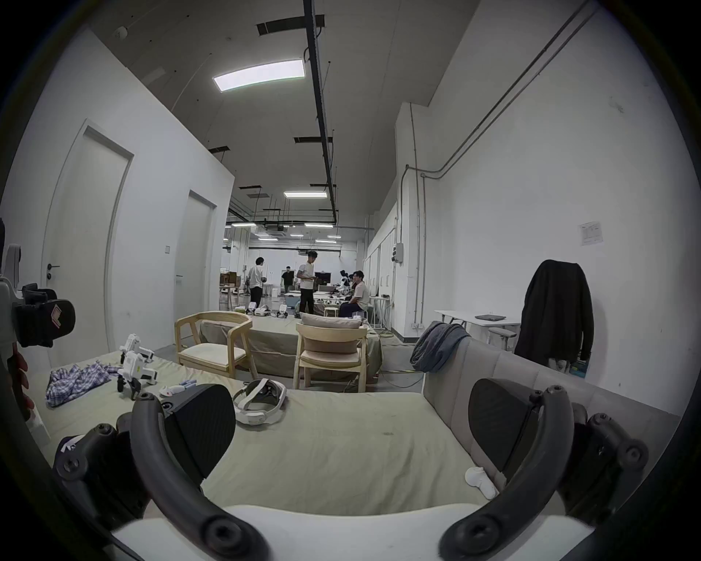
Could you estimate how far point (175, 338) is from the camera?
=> 1.15 meters
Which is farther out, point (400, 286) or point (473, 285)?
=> point (400, 286)
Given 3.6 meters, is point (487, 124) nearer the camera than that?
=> yes
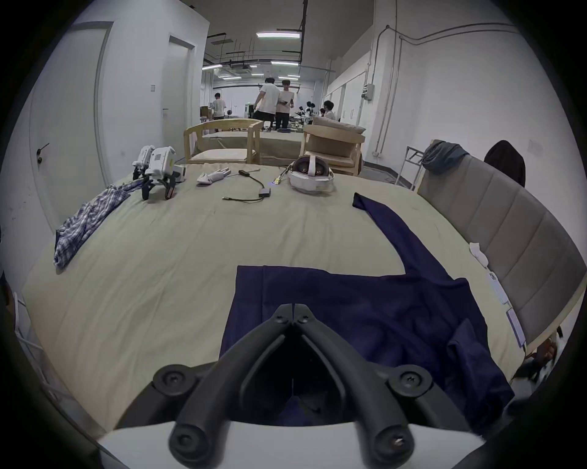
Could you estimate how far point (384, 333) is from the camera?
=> 0.23 meters
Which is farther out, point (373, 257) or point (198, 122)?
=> point (198, 122)
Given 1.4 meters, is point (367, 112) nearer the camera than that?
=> no
